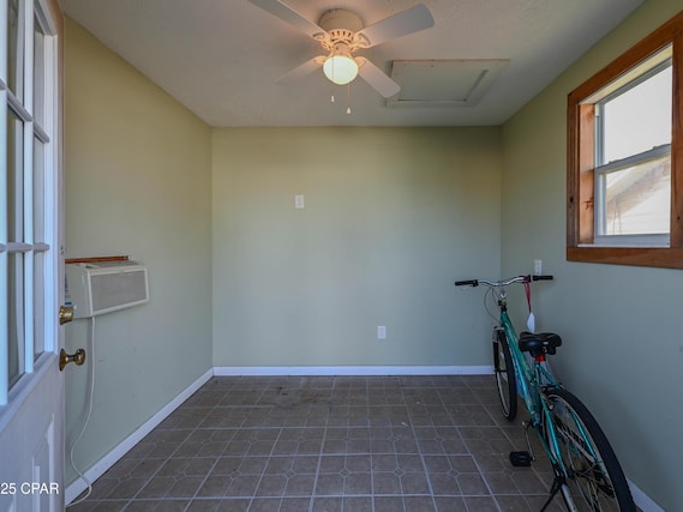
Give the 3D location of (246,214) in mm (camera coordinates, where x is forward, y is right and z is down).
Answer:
(3055, -878, -394)

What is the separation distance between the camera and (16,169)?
0.85 meters

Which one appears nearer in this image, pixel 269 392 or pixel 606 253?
pixel 606 253

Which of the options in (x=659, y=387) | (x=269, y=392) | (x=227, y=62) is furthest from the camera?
(x=269, y=392)

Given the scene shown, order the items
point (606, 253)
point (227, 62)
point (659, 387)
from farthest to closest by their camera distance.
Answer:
point (227, 62)
point (606, 253)
point (659, 387)

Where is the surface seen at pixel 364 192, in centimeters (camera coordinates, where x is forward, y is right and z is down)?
(298, 22, -59)

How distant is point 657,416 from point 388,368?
194 cm

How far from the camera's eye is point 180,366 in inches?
101

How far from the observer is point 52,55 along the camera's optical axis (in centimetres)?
103

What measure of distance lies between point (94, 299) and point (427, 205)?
2509 millimetres

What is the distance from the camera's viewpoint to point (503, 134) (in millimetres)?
2856

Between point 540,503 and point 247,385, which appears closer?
point 540,503

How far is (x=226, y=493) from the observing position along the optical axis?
1643 millimetres

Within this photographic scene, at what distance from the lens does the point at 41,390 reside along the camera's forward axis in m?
0.91

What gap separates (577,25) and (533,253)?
1403 mm

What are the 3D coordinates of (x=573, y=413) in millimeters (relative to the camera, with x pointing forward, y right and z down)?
(1329, 994, 673)

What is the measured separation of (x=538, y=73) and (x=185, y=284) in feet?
9.68

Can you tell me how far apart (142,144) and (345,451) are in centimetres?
229

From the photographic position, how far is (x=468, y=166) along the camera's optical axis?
2927 mm

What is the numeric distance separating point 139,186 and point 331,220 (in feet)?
4.91

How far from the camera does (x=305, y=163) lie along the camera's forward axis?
118 inches

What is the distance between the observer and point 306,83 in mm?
2168

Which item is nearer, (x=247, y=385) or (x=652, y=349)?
(x=652, y=349)
